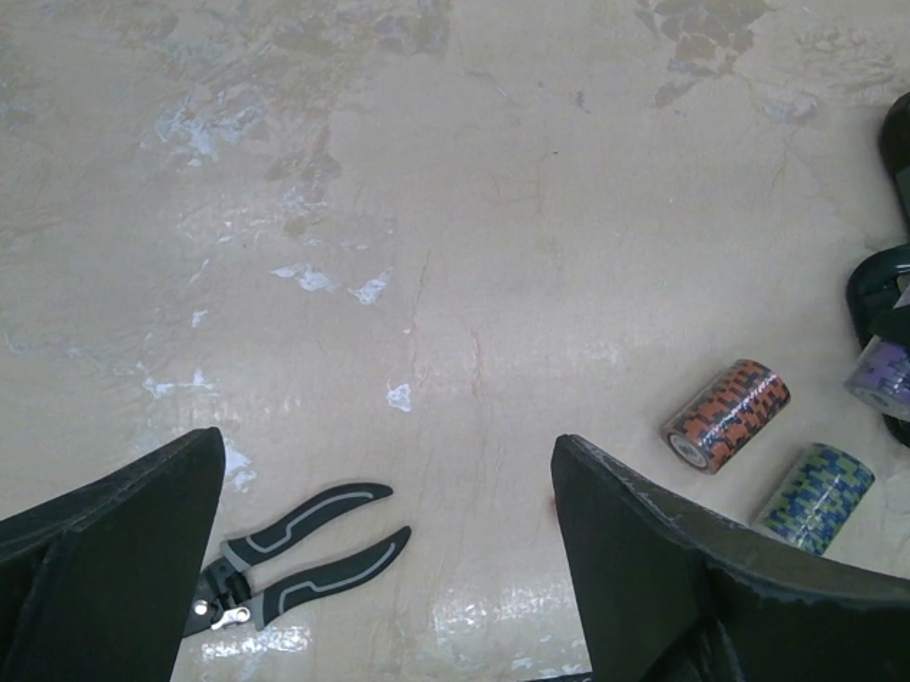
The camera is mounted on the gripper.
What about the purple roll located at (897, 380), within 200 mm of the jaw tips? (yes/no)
No
